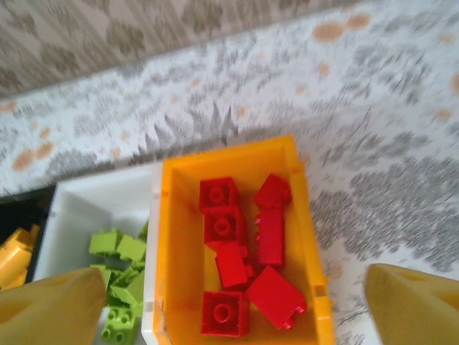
What move in the plane at right angles to the fingers makes the tool tip face the red lego at (271,292) head-on? I need it in m. Answer in a sentence. It needs 0.032 metres right and 0.111 metres down.
How far back from the lens is the white container at (115,199)? I need it in m. Answer in a sentence. I'd estimate 0.294 metres.
Is 0.07 metres more than the distance from the fingertips to the orange container at (187,272)? no
Moving forward 0.2 metres along where it's aimed, does the hand stay short of the red lego at (271,292)? no
What side-to-side motion aligns the claw with the white container at (115,199)? I need it in m. Tell me briefly. Looks like 0.122 metres left.
